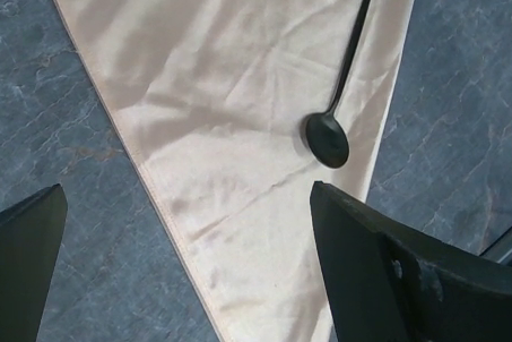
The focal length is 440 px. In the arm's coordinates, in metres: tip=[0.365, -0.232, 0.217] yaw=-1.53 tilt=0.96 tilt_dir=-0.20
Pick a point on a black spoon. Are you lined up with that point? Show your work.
Black spoon: pixel (322, 133)
Where the gripper would land if lowered vertically: (105, 176)
Gap right in the picture ≈ 0.191 m
Gap up in the picture ≈ 0.035 m
Picture right, in the arm's axes = (cos(yaw), sin(yaw)) = (cos(-1.53), sin(-1.53)) = (0.041, -0.999)
Picture up, in the arm's axes = (-sin(yaw), cos(yaw)) = (0.999, 0.041)
Move = gap right · picture right + gap up · picture up = 0.191 · (0.041, -0.999) + 0.035 · (0.999, 0.041) = (0.043, -0.189) m
Goal = tip + move = (0.365, -0.232) + (0.043, -0.189) = (0.408, -0.421) m
Distance to move = √(0.043² + (-0.189)²) = 0.194 m
Lined up (within 0.02 m)? 0.194 ≥ 0.02, so no
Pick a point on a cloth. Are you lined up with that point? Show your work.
Cloth: pixel (209, 8)
Where the gripper would land if lowered vertically: (105, 176)
Gap right in the picture ≈ 0.086 m
Gap up in the picture ≈ 0.139 m
Picture right, in the arm's axes = (cos(yaw), sin(yaw)) = (cos(-1.53), sin(-1.53)) = (0.041, -0.999)
Picture up, in the arm's axes = (-sin(yaw), cos(yaw)) = (0.999, 0.041)
Move = gap right · picture right + gap up · picture up = 0.086 · (0.041, -0.999) + 0.139 · (0.999, 0.041) = (0.142, -0.080) m
Goal = tip + move = (0.365, -0.232) + (0.142, -0.080) = (0.507, -0.312) m
Distance to move = √(0.142² + (-0.080)²) = 0.163 m
Lined up (within 0.02 m)? 0.163 ≥ 0.02, so no
